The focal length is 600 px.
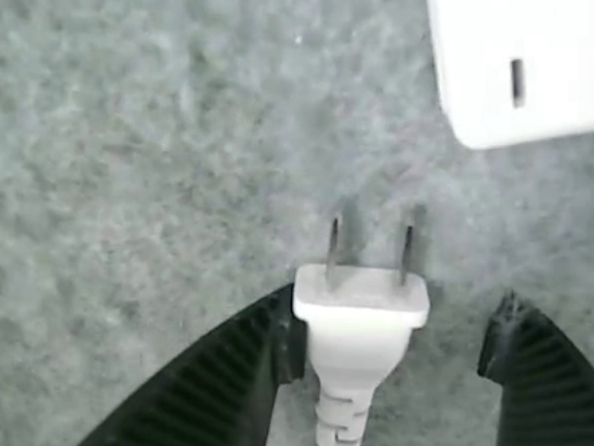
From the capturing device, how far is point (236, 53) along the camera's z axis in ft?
0.326

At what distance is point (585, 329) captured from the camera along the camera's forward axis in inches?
4.59

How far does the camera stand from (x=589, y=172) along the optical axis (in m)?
0.101

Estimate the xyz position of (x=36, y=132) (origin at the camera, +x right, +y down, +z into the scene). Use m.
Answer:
(-0.045, -0.016, 0.111)

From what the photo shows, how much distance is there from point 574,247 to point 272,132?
0.059 metres

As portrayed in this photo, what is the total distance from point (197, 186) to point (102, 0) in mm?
34

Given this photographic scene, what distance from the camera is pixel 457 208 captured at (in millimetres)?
108

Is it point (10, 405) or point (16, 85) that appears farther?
point (10, 405)

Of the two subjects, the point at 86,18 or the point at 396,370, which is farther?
the point at 396,370

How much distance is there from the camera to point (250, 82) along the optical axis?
0.333 feet

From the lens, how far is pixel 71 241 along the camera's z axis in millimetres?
121

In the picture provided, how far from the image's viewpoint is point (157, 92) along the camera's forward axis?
0.104 m

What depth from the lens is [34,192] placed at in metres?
0.117

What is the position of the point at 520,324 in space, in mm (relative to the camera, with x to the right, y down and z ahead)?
(43, 19, 112)

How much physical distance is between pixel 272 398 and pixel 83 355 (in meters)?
0.046

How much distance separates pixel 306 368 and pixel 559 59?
76mm

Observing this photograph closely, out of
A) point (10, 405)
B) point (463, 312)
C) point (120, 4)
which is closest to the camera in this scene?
point (120, 4)
